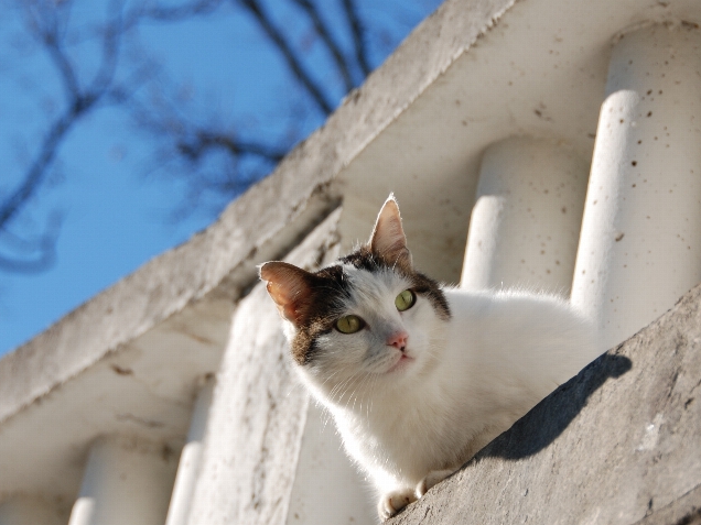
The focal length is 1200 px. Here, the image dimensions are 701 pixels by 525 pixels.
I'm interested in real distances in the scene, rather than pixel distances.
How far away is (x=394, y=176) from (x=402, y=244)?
97cm

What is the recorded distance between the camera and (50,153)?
10.1 metres

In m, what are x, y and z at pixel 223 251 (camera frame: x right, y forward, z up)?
(-0.45, 4.20, 0.04)

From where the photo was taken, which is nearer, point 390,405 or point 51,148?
point 390,405

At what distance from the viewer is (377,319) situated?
2.63 meters

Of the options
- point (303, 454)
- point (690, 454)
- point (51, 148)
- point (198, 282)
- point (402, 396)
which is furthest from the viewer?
point (51, 148)

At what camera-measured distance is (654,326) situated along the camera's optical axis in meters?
1.87

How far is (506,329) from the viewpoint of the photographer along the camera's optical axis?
8.51ft

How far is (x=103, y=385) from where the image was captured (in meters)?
4.49

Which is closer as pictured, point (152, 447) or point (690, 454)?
point (690, 454)

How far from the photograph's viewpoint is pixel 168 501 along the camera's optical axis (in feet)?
15.2

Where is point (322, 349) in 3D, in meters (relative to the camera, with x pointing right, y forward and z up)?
(-0.06, 2.73, -0.20)

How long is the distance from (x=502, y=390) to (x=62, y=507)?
10.3 feet

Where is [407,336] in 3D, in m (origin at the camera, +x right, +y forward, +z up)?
(0.12, 2.53, -0.16)

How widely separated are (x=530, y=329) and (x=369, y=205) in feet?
4.76

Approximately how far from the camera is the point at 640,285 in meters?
2.80

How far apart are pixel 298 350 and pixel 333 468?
2.34 ft

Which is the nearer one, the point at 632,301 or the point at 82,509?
the point at 632,301

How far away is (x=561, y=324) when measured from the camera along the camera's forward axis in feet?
8.48

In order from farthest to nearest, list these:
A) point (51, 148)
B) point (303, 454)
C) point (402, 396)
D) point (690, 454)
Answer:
point (51, 148) → point (303, 454) → point (402, 396) → point (690, 454)

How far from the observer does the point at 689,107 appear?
118 inches

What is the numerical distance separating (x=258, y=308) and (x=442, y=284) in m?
0.94

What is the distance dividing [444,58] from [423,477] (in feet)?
4.42
